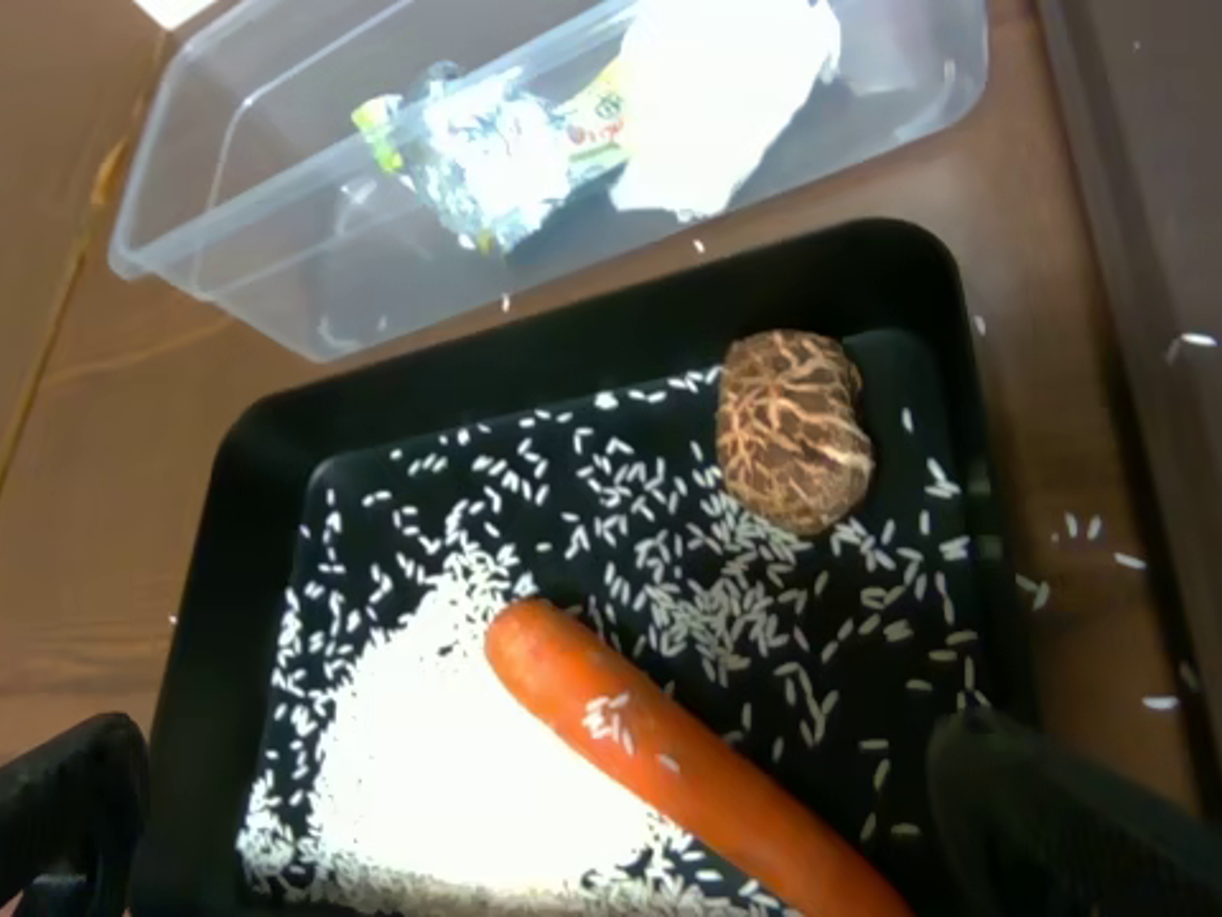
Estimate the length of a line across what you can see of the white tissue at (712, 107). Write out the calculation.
Real size ≈ 5.5 cm
Opposite edges: (623, 101), (796, 113)
Apparent size = √((796 - 623)² + (113 - 101)²) = 173 px
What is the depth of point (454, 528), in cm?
30.2
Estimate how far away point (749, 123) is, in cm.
25.9
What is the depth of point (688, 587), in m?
0.244
